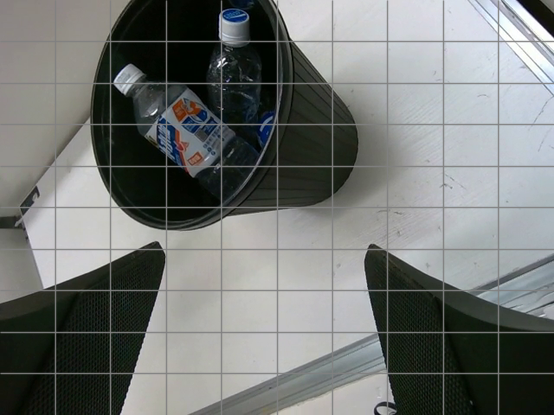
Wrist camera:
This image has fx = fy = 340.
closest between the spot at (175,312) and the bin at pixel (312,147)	The bin at pixel (312,147)
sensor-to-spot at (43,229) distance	0.904m
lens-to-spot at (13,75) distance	0.627m
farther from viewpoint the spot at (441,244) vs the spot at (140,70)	The spot at (441,244)
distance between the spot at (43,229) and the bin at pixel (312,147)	0.888m
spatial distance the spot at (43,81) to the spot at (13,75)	0.049m
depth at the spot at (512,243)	0.396m
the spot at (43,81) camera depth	0.667m
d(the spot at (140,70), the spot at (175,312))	0.465m
